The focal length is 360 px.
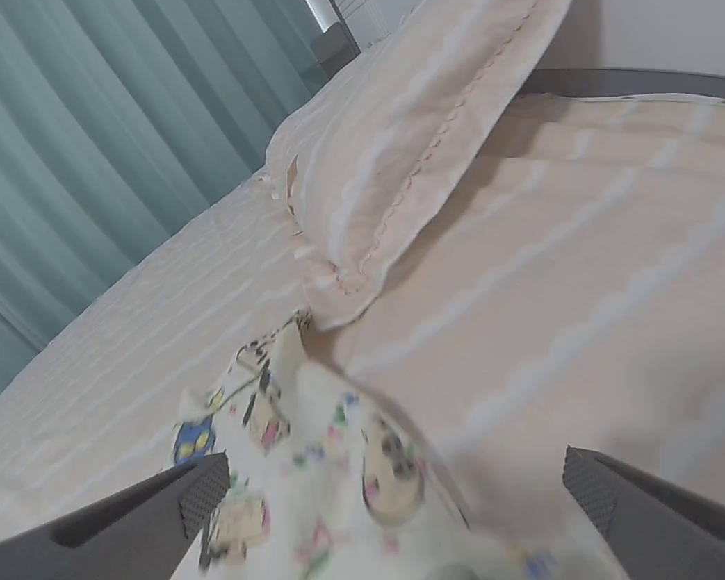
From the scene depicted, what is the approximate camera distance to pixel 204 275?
548mm

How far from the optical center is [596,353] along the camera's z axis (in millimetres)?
156

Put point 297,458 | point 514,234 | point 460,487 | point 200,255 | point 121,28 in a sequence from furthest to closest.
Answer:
point 121,28, point 200,255, point 514,234, point 297,458, point 460,487

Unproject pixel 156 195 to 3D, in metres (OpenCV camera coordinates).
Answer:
(-0.781, -0.351, 1.238)

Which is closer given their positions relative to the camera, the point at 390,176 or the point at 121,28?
the point at 390,176

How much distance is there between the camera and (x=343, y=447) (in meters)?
0.175

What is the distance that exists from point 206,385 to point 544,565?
294mm

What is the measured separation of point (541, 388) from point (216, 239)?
2.123 feet

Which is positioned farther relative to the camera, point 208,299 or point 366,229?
point 208,299

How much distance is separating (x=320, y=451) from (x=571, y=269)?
0.181 m

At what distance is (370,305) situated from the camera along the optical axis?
27.7 centimetres

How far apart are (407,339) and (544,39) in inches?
11.36

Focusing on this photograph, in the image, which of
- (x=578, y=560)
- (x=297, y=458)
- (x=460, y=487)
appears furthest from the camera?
(x=297, y=458)

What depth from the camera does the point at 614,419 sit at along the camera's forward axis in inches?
5.16

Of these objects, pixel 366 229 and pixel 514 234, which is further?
pixel 366 229

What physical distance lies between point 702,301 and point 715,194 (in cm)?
9.5

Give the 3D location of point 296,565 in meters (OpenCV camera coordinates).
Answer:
(-0.030, 0.119, 0.132)

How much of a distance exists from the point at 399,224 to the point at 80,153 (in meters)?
1.385

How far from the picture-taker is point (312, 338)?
0.288 m

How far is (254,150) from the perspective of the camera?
51.99 inches

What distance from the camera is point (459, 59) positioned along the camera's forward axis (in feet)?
0.892

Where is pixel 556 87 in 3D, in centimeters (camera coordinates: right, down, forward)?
(23.6, -25.0, 36.7)

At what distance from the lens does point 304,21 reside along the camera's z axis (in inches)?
45.14
